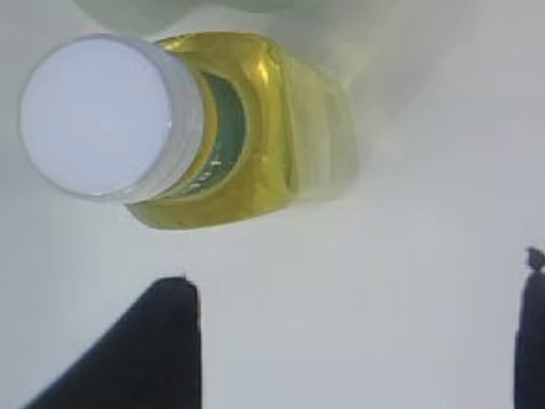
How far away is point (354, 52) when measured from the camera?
1.344 feet

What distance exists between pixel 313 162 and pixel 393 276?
0.364ft

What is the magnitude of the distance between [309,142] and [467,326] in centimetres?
13.8

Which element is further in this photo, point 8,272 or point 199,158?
point 8,272

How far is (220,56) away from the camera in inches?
10.89

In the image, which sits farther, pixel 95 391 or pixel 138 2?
pixel 138 2

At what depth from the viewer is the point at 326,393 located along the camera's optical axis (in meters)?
0.42

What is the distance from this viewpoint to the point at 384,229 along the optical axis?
410 mm

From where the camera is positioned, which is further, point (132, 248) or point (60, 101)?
point (132, 248)

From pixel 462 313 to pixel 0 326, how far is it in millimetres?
217

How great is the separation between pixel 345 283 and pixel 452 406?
7.0 centimetres

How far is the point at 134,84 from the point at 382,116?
21.0cm

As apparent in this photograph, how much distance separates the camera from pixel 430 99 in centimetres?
40.3

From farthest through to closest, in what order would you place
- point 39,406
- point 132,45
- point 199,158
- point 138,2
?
1. point 138,2
2. point 199,158
3. point 132,45
4. point 39,406

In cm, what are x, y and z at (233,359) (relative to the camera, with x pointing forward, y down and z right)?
(42.8, 7.0, -1.7)

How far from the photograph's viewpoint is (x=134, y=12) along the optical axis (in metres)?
0.38

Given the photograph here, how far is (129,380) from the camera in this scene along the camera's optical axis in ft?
0.31

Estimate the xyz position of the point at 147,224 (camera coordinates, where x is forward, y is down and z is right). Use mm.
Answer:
(298, 6, -39)

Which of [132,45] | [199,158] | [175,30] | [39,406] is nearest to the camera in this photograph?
[39,406]

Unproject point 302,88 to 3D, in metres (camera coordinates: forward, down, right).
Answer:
(0.311, -0.040, 0.010)

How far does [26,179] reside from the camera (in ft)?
1.47

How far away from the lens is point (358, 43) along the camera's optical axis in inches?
16.11

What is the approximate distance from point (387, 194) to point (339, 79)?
0.06 meters
